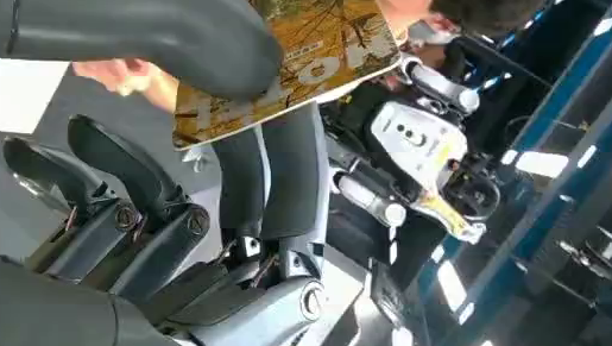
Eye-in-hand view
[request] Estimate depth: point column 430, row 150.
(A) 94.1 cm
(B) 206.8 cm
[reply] B
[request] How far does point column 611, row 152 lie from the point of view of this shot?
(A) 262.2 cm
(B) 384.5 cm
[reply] B
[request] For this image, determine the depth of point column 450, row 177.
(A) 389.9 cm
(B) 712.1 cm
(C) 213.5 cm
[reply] C
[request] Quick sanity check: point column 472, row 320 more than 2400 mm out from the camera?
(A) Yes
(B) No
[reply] A
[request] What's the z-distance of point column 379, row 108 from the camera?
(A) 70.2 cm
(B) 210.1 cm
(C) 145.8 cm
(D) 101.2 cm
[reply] B
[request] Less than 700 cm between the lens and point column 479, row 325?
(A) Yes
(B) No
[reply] A
